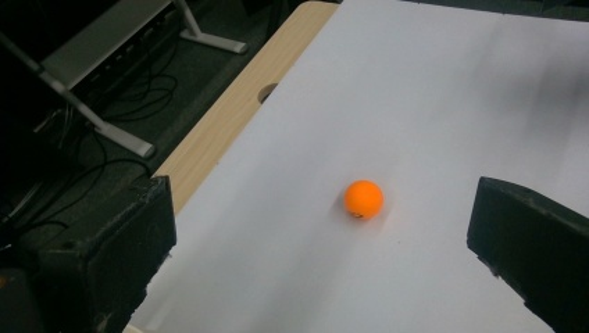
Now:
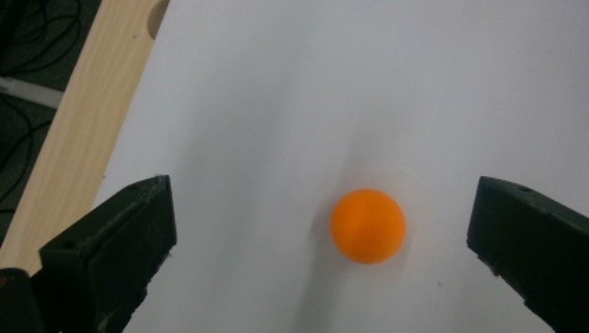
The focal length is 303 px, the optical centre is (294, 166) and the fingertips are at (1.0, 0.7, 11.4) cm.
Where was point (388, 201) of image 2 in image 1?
[376, 188]
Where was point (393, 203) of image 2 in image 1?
[379, 189]
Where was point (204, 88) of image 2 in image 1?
[285, 131]
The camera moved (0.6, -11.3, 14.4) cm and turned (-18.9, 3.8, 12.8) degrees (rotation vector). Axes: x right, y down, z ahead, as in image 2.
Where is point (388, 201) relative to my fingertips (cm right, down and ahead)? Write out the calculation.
In image 1: (376, 188)
Lens distortion: small
Without the rotation = (376, 188) rotated by (18.9, -3.8, -12.8) degrees = (349, 70)
Shift in y = 70 - 201 = -131 px
Pixels from centre = 70 - 166 = -96 px
Depth = (focal length * move down - pixels from centre * move ahead) / shift = (303 * (-11.3) - (-96) * 14.4) / (-131) = (-3423.9 - (-1382.4)) / (-131) = -2041.5 / (-131) = 15.6 cm
Right of the camera = (x - centre x) * depth / focal length = (388 - 294) * 15.6 / 303 = 4.8 cm
Down from the camera = (y - centre y) * depth / focal length = (201 - 166) * 15.6 / 303 = 1.8 cm
Offset = (right, down, depth) - fingertips = (4.8, 1.8, 15.6) - (1.0, 0.7, 11.4) = (3.8, 1.1, 4.2) cm
Between the fingers? no
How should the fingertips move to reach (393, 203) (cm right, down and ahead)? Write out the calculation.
In image 1: (379, 189)
Lens distortion: small
Without the rotation = (379, 189) rotated by (18.9, -3.8, -12.8) degrees = (352, 71)
Shift in y = 71 - 203 = -132 px
Pixels from centre = 71 - 166 = -95 px
Depth = (focal length * move down - pixels from centre * move ahead) / shift = (303 * (-11.3) - (-95) * 14.4) / (-132) = (-3423.9 - (-1368)) / (-132) = -2055.9 / (-132) = 15.6 cm
Right of the camera = (x - centre x) * depth / focal length = (393 - 294) * 15.6 / 303 = 5.1 cm
Down from the camera = (y - centre y) * depth / focal length = (203 - 166) * 15.6 / 303 = 1.9 cm
Offset = (right, down, depth) - fingertips = (5.1, 1.9, 15.6) - (1.0, 0.7, 11.4) = (4.1, 1.2, 4.2) cm
Between the fingers? no
